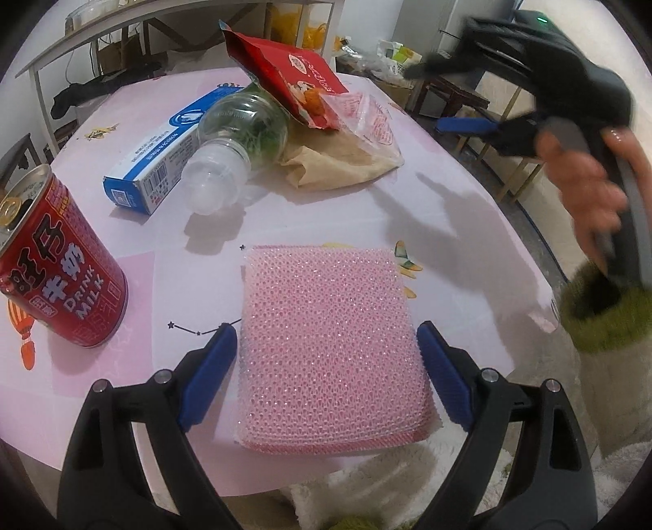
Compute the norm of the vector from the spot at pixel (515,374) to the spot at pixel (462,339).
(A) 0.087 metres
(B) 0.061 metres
B
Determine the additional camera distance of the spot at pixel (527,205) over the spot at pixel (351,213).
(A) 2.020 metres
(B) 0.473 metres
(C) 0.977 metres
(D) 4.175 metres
C
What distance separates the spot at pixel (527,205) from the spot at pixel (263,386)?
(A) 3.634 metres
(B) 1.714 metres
B
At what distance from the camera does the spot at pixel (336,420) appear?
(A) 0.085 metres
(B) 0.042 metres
A
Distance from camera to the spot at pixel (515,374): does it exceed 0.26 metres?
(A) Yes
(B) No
B
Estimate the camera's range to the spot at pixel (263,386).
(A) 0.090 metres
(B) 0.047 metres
A
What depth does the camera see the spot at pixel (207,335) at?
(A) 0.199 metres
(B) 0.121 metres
B
